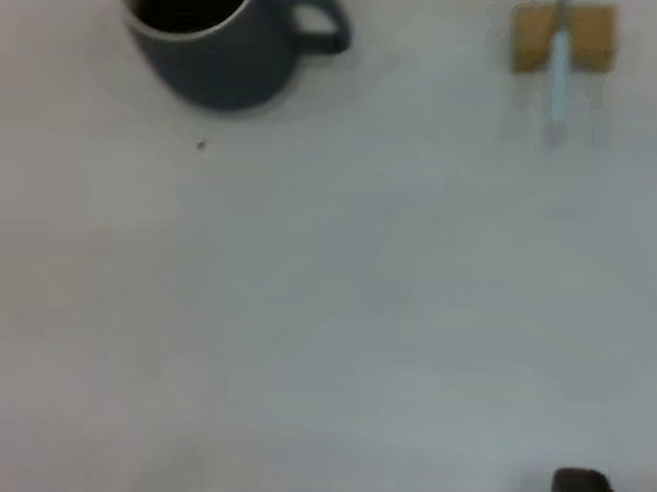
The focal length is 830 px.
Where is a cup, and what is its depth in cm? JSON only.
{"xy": [222, 34], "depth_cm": 44.9}
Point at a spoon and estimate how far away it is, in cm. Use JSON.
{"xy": [558, 82], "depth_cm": 47.8}
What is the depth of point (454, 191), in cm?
50.5
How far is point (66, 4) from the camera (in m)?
0.545
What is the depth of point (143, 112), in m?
0.525
